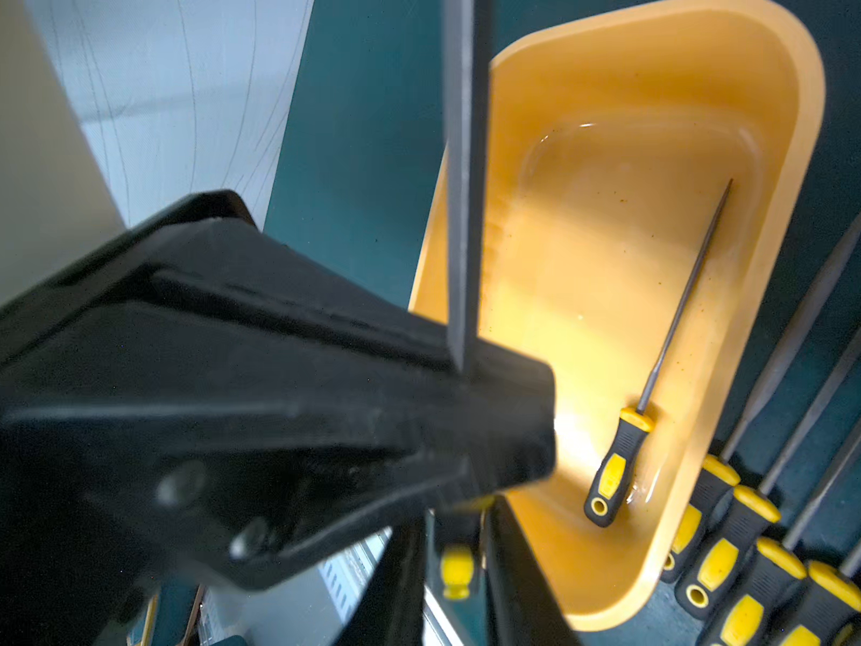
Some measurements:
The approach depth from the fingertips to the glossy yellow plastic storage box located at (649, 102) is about 16.4 cm.
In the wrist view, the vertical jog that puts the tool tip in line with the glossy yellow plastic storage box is 9.9 cm up.
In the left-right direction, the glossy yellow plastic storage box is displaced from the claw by 11.4 cm to the right.
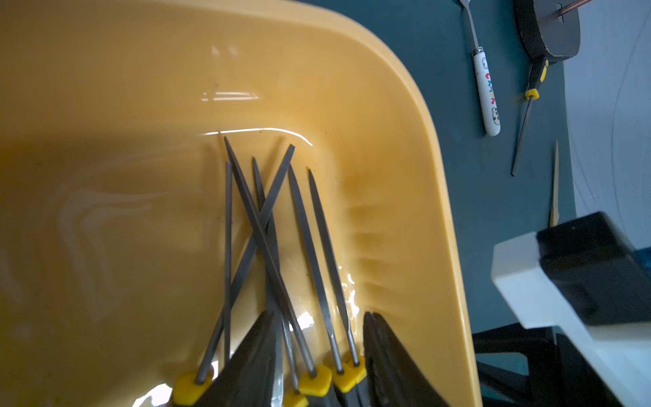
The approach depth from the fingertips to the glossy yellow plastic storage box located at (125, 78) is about 1.9 cm.
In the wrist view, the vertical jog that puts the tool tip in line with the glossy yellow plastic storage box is 8.7 cm up.
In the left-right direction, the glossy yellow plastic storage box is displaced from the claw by 6.3 cm to the left.
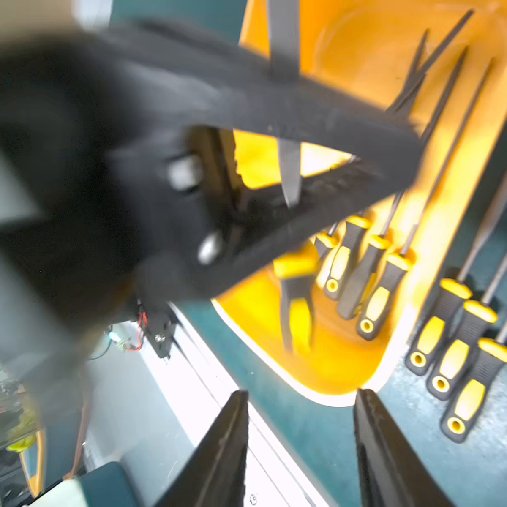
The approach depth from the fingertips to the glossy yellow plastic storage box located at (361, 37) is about 18.9 cm.
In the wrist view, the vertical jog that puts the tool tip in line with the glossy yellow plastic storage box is 12.6 cm up.
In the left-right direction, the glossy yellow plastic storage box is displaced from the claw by 5.2 cm to the right.
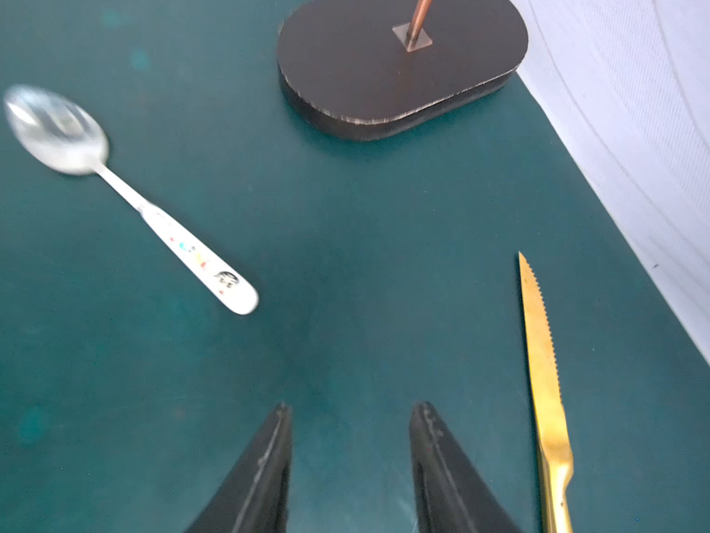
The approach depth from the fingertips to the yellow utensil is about 5.4 cm.
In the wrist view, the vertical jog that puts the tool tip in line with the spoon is 6.4 cm up.
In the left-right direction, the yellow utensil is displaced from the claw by 12.8 cm to the right.
